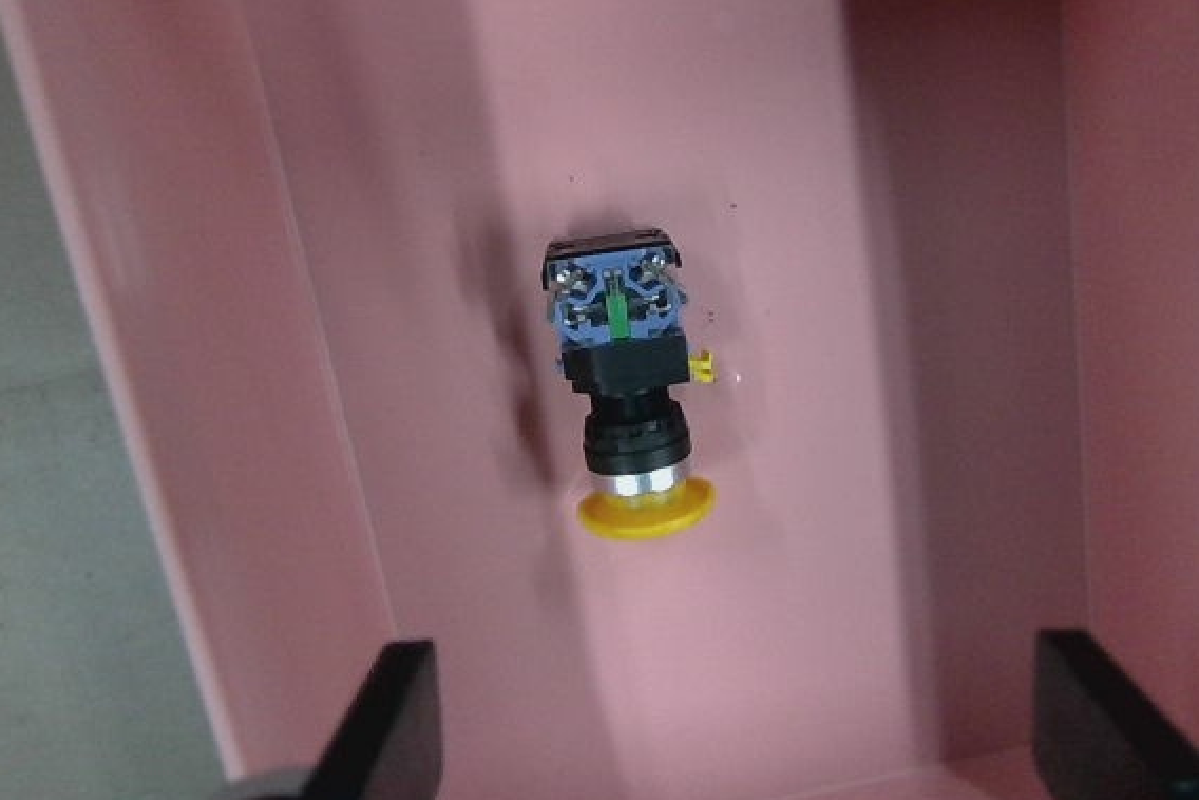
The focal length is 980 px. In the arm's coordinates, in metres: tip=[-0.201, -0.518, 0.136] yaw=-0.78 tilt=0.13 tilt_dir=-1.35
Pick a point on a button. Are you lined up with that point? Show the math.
Button: pixel (625, 389)
Spot straight below the gripper: (663, 462)
Gap right in the image ≈ -0.009 m
Gap up in the image ≈ 0.021 m
Image right, in the arm's axes = (cos(yaw), sin(yaw)) = (cos(-0.78), sin(-0.78)) = (0.711, -0.703)
Image up, in the arm's axes = (-sin(yaw), cos(yaw)) = (0.703, 0.711)
Move = gap right · image right + gap up · image up = -0.009 · (0.711, -0.703) + 0.021 · (0.703, 0.711) = (0.008, 0.021) m
Goal = tip + move = (-0.201, -0.518) + (0.008, 0.021) = (-0.193, -0.497) m
Distance to move = √(0.008² + 0.021²) = 0.022 m
Lined up (within 0.02 m)? 0.022 ≥ 0.02, so no
